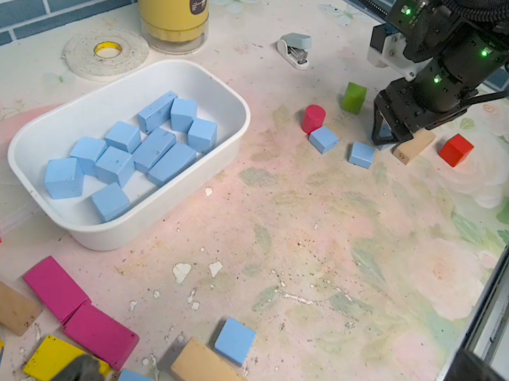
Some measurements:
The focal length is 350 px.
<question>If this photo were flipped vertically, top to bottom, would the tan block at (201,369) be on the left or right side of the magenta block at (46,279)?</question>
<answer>right</answer>
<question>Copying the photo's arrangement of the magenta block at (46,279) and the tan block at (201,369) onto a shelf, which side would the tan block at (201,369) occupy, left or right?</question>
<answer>right</answer>
